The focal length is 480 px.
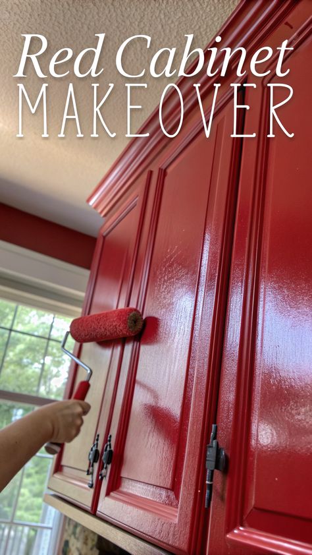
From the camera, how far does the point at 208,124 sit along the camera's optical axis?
1.10 meters

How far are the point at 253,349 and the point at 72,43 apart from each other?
98 centimetres

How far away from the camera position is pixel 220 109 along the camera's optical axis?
1069mm

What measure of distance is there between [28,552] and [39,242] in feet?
4.29

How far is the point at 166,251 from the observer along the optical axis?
3.74 feet

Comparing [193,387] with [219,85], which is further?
[219,85]

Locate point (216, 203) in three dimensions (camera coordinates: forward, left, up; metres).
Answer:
(0.96, -0.12, 0.15)

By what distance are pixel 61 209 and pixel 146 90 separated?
0.90 metres

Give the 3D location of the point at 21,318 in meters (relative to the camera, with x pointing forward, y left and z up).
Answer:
(2.21, 0.62, -0.19)

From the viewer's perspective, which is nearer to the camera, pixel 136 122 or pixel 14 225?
pixel 136 122

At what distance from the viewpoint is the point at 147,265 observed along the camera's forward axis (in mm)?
1229

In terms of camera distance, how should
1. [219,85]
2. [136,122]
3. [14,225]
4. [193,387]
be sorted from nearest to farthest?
[193,387], [219,85], [136,122], [14,225]

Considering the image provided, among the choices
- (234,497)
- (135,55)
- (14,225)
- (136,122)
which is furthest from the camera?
(14,225)

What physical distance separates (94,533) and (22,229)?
1.32 m

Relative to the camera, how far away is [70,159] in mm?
1794

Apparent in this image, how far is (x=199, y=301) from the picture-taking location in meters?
0.92

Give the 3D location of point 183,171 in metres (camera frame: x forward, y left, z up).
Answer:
(1.18, -0.07, 0.26)

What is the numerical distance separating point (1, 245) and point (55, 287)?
0.31 m

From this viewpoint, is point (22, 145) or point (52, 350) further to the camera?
point (52, 350)

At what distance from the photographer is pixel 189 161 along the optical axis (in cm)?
116

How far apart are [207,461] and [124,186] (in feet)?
3.44

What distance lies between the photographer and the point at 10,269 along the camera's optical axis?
83.0 inches

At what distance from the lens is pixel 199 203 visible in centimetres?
104
